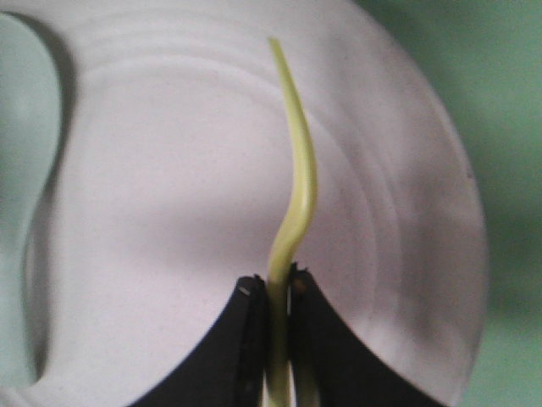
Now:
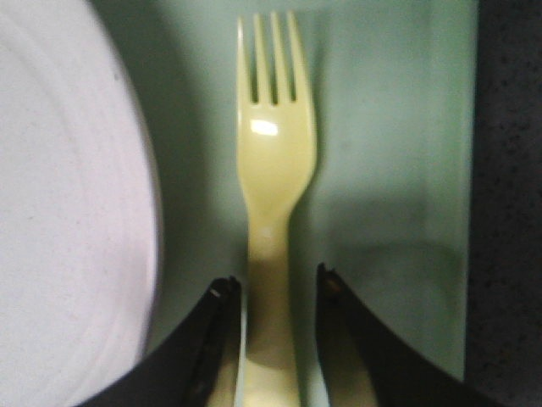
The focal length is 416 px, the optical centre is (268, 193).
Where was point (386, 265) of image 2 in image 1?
out of view
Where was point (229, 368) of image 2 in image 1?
on the gripper
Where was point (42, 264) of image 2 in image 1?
hidden
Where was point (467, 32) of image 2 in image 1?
out of view
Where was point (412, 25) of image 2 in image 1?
out of view
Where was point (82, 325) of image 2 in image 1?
hidden
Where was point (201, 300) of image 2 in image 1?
on the gripper
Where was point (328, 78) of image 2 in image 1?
out of view
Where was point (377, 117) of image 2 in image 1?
out of view
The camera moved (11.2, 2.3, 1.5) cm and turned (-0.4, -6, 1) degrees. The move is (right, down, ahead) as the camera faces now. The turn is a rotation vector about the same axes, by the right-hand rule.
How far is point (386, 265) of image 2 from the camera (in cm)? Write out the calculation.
Same point in image 1: out of view, so can't triangulate
Depth ≈ 12.5 cm
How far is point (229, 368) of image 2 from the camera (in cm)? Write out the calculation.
Same point in image 1: it moves with the camera, so can't triangulate
Depth ≈ 9.8 cm
